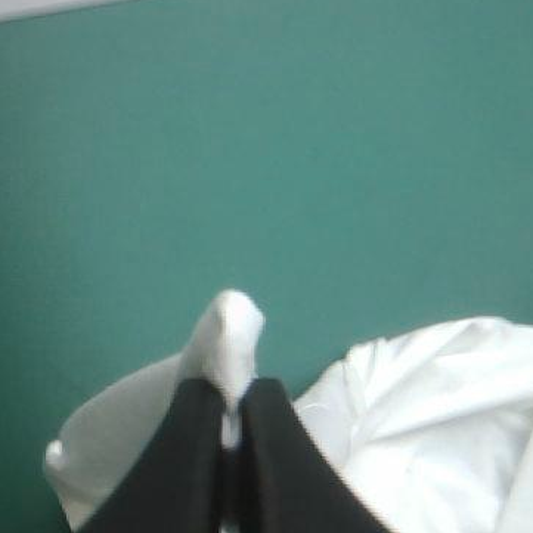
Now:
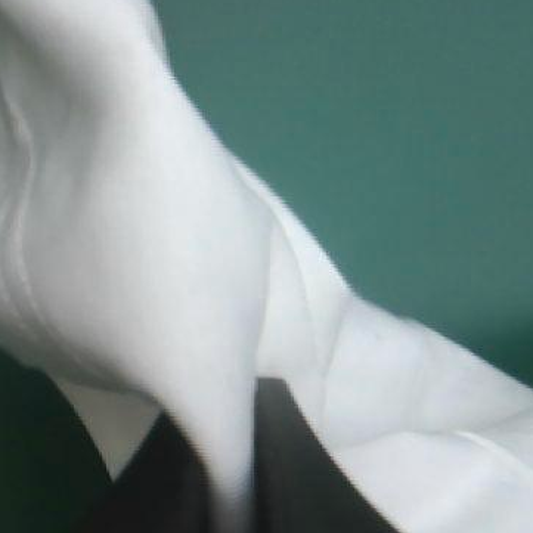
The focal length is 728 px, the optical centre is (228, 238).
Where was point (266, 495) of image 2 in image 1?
on the gripper
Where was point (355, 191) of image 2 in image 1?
[170, 302]
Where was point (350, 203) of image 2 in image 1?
[168, 308]
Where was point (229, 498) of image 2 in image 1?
moved
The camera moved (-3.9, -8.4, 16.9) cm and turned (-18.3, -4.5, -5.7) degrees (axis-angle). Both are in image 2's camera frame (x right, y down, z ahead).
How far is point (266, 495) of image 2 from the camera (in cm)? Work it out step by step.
In image 1: it moves with the camera, so can't triangulate
Depth by eye ≈ 8.4 cm
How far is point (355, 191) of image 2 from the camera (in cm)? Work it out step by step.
In image 1: (170, 302)
Lens distortion: small
With the camera's turn undone = (170, 302) rotated by (18.3, 4.5, 5.7) degrees = (233, 63)
Shift in y = 63 − 191 = -128 px
Pixels from centre = 63 − 238 = -175 px
Depth = (focal length × move down − pixels from centre × move ahead) ÷ shift = (728 × (-8.4) − (-175) × 16.9) ÷ (-128) = (-6115.2 − (-2957.5)) ÷ (-128) = -3157.7 ÷ (-128) = 24.7 cm
